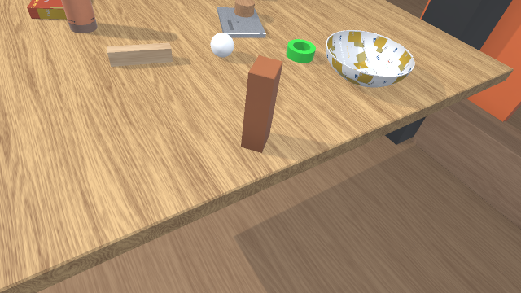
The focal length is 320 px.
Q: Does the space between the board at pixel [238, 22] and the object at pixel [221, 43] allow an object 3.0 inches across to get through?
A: no
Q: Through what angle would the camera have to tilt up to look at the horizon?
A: 45°
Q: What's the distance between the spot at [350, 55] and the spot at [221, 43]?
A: 9.3 inches
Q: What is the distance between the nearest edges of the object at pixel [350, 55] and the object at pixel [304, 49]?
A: 0.9 inches
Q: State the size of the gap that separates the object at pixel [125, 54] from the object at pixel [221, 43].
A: 2.6 inches
